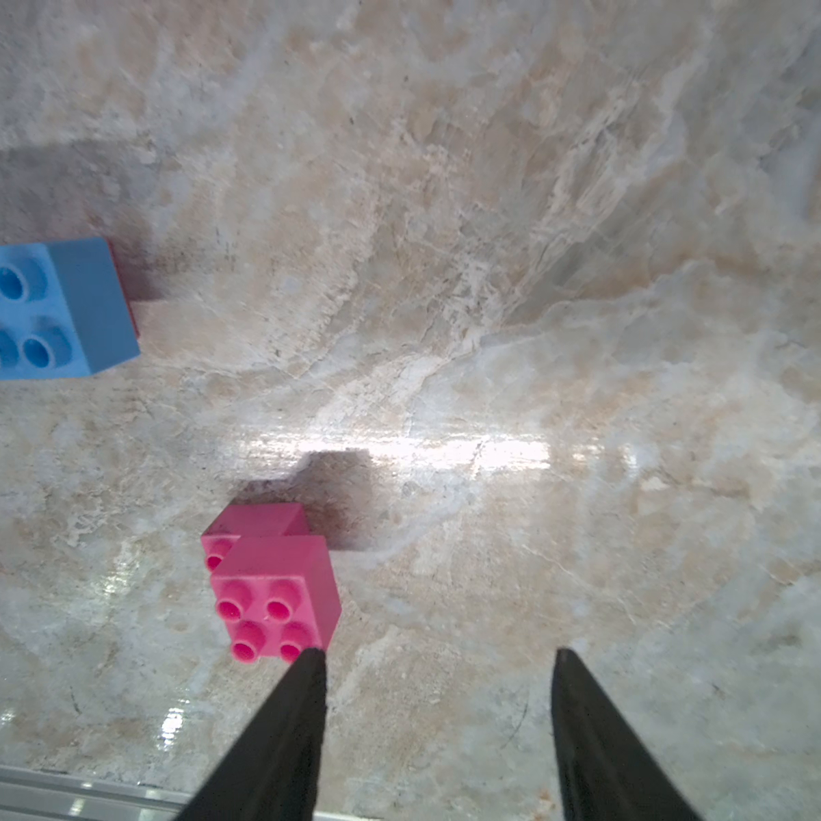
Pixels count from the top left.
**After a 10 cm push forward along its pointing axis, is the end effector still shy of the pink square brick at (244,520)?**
No

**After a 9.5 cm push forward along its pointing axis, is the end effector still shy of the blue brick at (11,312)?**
No

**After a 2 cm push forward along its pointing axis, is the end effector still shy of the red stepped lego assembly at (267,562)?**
Yes

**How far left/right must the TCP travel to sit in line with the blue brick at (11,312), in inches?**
Left by 4.4 in

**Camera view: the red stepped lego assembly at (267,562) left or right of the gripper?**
Left

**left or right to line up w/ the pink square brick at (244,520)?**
Left

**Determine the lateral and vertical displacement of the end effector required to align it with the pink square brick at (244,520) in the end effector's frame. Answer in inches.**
Left by 2.9 in / down by 0.8 in

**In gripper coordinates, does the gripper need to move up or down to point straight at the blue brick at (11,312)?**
Up

